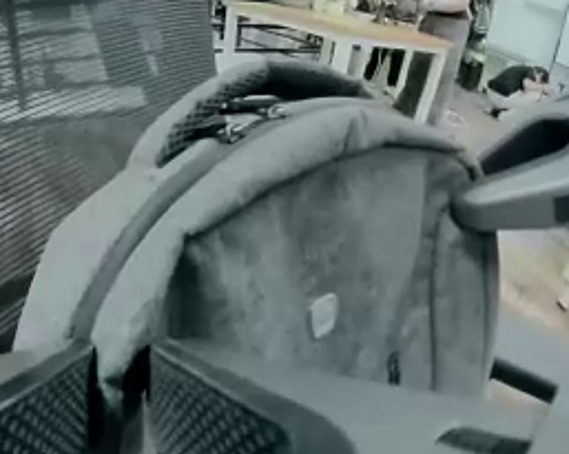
the point at <74, 18> observed depth (meters)	0.17
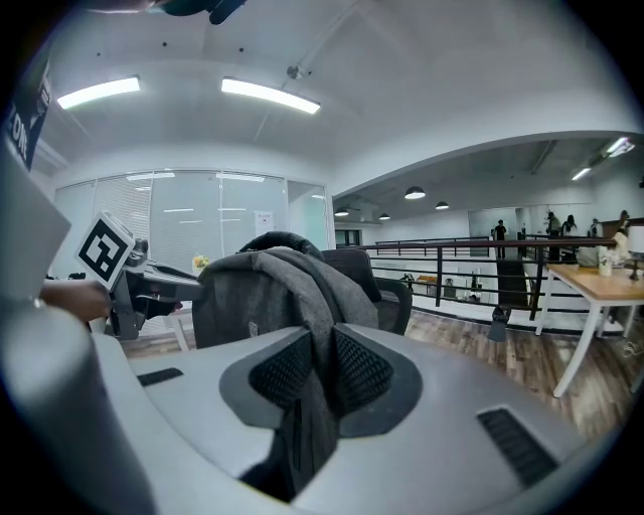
the point at <296, 116> observed depth (meters)	2.25
